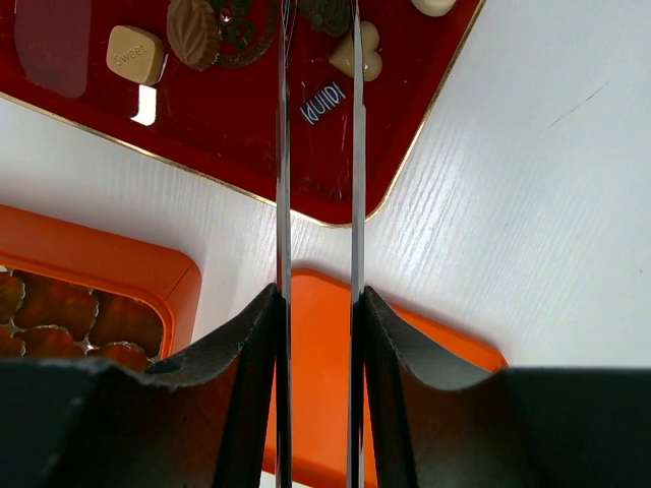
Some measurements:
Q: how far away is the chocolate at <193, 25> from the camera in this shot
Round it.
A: 8 inches
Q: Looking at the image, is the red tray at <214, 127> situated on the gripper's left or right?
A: left
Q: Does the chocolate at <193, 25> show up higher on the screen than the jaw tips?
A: yes
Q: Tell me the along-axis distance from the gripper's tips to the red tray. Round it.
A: 5 inches
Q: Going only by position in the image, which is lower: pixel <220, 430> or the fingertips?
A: pixel <220, 430>
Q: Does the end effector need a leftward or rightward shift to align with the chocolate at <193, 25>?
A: left
